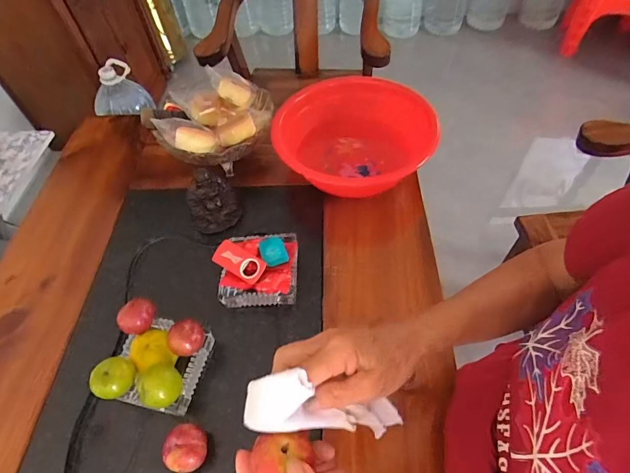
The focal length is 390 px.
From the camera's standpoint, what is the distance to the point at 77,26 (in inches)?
57.69

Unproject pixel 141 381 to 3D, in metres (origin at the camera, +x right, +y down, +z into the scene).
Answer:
(-0.221, 0.185, 0.496)

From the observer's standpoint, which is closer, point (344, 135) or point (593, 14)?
point (344, 135)

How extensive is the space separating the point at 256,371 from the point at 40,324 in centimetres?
36.8

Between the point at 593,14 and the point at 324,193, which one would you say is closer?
the point at 324,193

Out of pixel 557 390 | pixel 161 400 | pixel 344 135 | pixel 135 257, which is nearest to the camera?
pixel 557 390

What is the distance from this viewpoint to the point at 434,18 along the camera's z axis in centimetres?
229.2

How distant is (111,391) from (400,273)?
0.465 metres

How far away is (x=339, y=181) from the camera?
64.1 centimetres

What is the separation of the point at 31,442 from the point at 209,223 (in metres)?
0.403

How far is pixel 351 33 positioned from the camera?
2338 mm

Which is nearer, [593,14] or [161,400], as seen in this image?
[161,400]

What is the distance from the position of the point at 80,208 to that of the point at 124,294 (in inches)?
9.66

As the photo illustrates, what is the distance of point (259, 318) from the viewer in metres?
0.620

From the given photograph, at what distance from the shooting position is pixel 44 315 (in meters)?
0.645

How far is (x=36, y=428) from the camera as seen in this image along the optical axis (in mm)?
544

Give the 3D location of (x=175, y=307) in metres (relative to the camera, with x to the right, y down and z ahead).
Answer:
(-0.230, 0.117, 0.640)

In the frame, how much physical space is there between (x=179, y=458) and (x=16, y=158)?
104.1 centimetres

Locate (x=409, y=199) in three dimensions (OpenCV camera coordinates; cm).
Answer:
(17.5, -6.8, 72.2)

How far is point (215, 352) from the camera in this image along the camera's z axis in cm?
59.5

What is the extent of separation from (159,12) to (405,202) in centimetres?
195.0

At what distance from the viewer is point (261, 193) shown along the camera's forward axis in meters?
0.725

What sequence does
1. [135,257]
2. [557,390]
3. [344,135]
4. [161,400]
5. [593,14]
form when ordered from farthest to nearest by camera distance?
[593,14], [344,135], [135,257], [161,400], [557,390]
